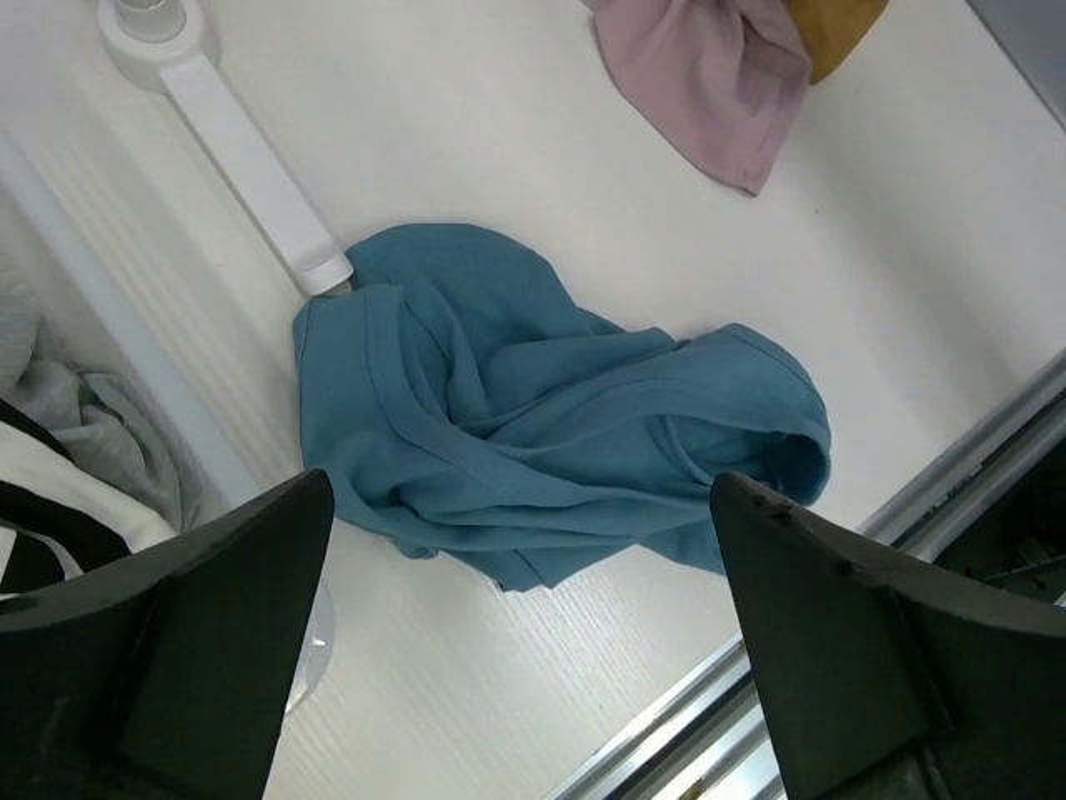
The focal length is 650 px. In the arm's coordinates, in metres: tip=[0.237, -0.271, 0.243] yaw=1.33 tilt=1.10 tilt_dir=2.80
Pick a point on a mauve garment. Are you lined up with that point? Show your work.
Mauve garment: pixel (717, 70)
Spot straight below the gripper: (457, 523)
Error right in the picture ≈ 0.164 m
Error up in the picture ≈ 0.308 m
Picture right, in the arm's axes = (cos(yaw), sin(yaw)) = (cos(1.33), sin(1.33)) = (0.238, 0.971)
Picture up, in the arm's axes = (-sin(yaw), cos(yaw)) = (-0.971, 0.238)
Move = error right * picture right + error up * picture up = 0.164 * (0.238, 0.971) + 0.308 * (-0.971, 0.238) = (-0.260, 0.233) m
Target = tip + move = (0.237, -0.271) + (-0.260, 0.233) = (-0.023, -0.038) m
Distance to move = sqrt((-0.260)^2 + 0.233^2) = 0.349 m
Lined up (within 0.02 m)? 0.349 >= 0.02, so no
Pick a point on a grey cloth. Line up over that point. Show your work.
Grey cloth: pixel (90, 409)
Spot straight below the gripper: (457, 523)
Error right in the picture ≈ -0.169 m
Error up in the picture ≈ 0.045 m
Picture right, in the arm's axes = (cos(yaw), sin(yaw)) = (cos(1.33), sin(1.33)) = (0.238, 0.971)
Picture up, in the arm's axes = (-sin(yaw), cos(yaw)) = (-0.971, 0.238)
Move = error right * picture right + error up * picture up = -0.169 * (0.238, 0.971) + 0.045 * (-0.971, 0.238) = (-0.084, -0.153) m
Target = tip + move = (0.237, -0.271) + (-0.084, -0.153) = (0.153, -0.424) m
Distance to move = sqrt((-0.084)^2 + (-0.153)^2) = 0.175 m
Lined up to begin with (within 0.02 m)? 0.175 >= 0.02, so no
